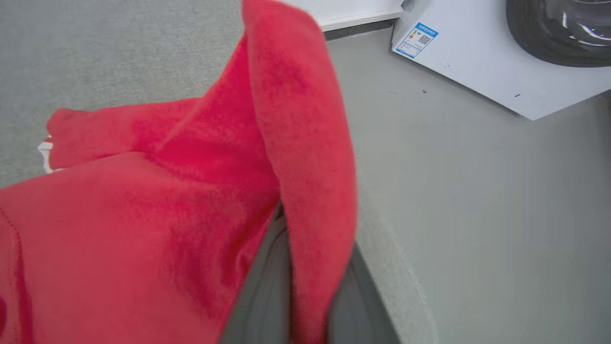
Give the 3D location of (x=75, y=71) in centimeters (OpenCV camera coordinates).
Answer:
(-16.9, -7.2, 16.5)

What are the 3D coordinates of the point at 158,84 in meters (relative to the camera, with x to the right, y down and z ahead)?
(-0.113, -0.065, 0.179)

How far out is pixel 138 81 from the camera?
175 mm

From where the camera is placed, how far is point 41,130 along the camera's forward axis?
0.476ft

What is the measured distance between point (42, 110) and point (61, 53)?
52 millimetres

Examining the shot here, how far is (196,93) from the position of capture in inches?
7.28

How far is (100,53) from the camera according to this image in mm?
176

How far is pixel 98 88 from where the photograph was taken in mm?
165

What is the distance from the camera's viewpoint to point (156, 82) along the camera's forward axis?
0.179 m

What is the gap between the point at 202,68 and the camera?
0.195 metres

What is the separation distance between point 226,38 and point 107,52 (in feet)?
0.313

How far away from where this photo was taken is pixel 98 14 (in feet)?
0.620

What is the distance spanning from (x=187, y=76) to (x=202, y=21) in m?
0.068

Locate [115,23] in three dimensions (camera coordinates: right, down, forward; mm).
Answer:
(-159, -122, 189)

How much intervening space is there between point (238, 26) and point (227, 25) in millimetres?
10

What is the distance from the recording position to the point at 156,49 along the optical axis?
190 mm
